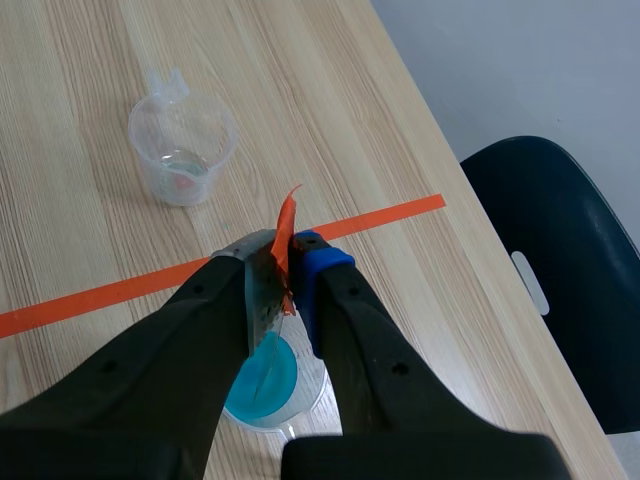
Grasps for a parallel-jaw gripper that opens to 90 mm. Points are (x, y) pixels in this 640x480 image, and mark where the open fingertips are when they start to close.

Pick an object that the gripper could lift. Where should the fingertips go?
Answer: [[127, 107], [174, 132]]

